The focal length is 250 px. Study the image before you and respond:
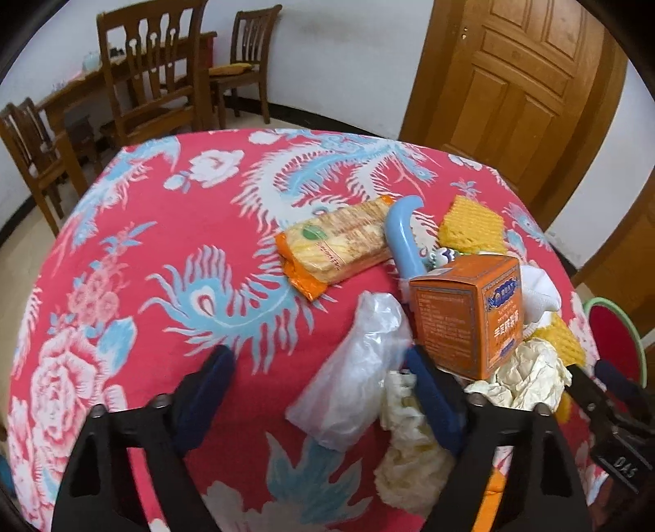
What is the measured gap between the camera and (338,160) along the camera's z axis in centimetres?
24.1

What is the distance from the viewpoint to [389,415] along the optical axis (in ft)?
0.313

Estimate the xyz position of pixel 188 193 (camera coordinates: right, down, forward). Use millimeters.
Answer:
(-117, -76, 190)

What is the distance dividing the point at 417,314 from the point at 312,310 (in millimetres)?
57

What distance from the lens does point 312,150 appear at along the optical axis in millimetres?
249

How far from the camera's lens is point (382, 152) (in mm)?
269

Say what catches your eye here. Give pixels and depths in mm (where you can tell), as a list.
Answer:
- clear plastic bag (356, 368)
- orange box (471, 319): 91 mm
- red flowered tablecloth (164, 245): 156 mm
- cracker packet (340, 241): 145 mm

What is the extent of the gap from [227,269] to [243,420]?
0.090 m

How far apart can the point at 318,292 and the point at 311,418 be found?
0.216ft

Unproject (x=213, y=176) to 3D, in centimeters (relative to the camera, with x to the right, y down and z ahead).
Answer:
(-10.1, -9.6, 20.6)

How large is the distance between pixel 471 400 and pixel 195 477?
0.125m

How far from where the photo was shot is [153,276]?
0.141m

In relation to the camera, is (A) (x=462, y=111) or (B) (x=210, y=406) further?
(A) (x=462, y=111)

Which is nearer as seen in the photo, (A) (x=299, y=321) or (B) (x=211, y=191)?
(A) (x=299, y=321)

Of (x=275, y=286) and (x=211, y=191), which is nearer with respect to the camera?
(x=275, y=286)

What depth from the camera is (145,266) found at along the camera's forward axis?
0.475 feet

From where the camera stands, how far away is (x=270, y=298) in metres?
0.143

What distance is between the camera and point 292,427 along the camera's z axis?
0.344ft
